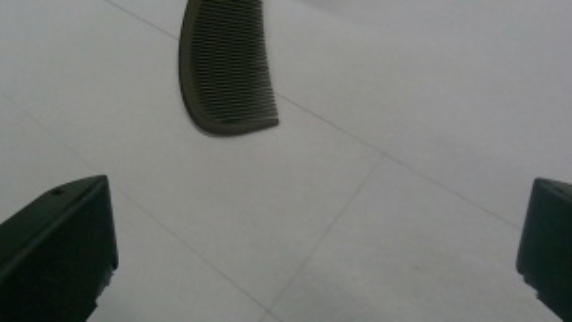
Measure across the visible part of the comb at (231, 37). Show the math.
Real span: about 5.1 cm
Endpoints: (179, 44), (263, 33)
Span in pixels = sqrt((263 - 179)^2 + (44 - 33)^2) = 85 px
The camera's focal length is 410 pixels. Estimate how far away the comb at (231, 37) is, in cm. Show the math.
Depth = focal length * real span / span in pixels = 410 * 5.1 / 85 = 24.6 cm
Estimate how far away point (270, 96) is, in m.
0.23
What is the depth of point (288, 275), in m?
0.18
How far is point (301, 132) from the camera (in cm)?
21.4
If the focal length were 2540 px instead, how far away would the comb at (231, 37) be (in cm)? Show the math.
Depth = focal length * real span / span in pixels = 2540 * 5.1 / 85 = 152.4 cm
